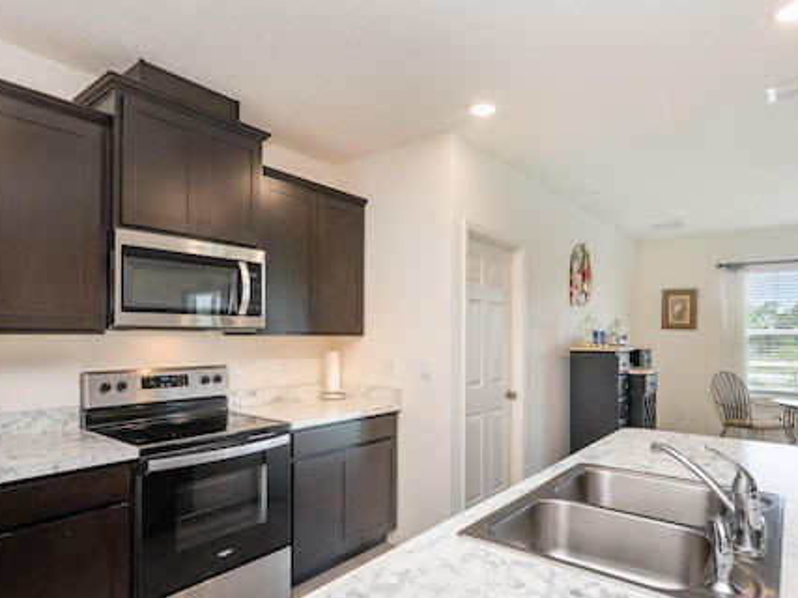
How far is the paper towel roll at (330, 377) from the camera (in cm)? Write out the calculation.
Edges: (332, 350), (332, 399)
Physical size: about 33.7 cm
Apparent size = 399 - 350 = 49 px
Focal length: about 490 px
Distance = focal length * physical size / apparent size = 490 * 33.7 / 49 = 337.0 cm
